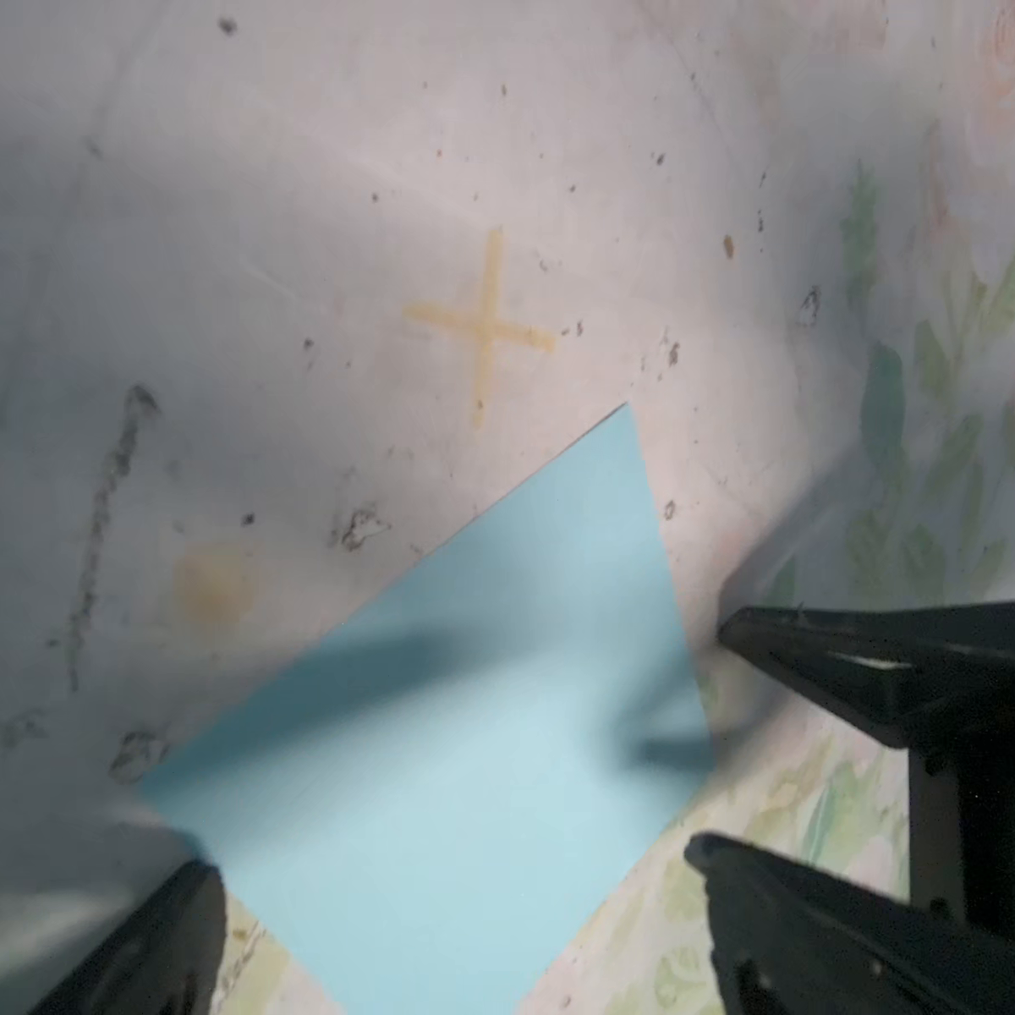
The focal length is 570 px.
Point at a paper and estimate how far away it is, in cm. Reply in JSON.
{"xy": [429, 798], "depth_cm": 11.9}
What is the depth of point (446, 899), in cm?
12.8
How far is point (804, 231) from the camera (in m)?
0.152
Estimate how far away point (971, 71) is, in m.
0.185
